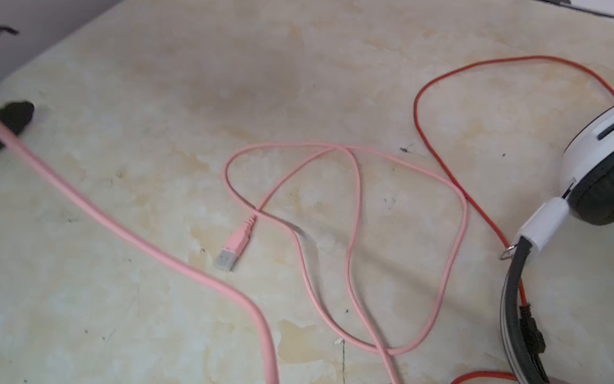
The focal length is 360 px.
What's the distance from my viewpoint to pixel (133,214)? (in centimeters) Somewhere near 36.8 cm.
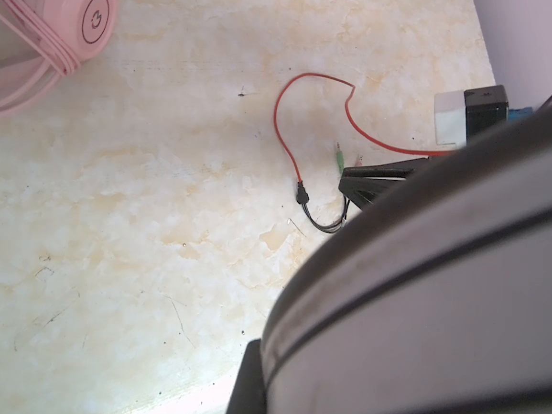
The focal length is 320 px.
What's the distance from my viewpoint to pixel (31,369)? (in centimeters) Somewhere near 33.2 cm.
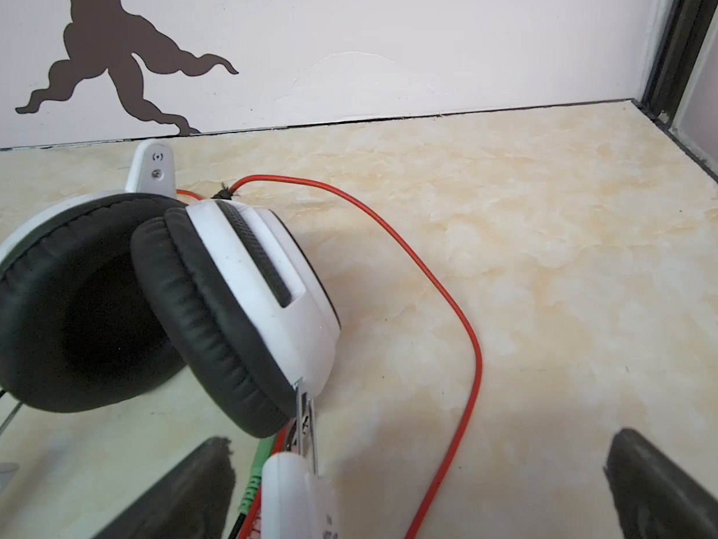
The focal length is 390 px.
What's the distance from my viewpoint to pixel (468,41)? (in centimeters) Somewhere near 39.8 cm.
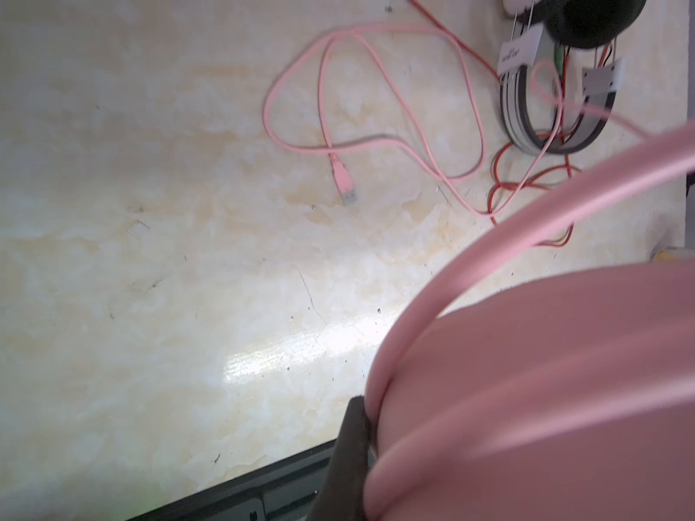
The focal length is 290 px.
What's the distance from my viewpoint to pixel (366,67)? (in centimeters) Somewhere near 28.8 cm.
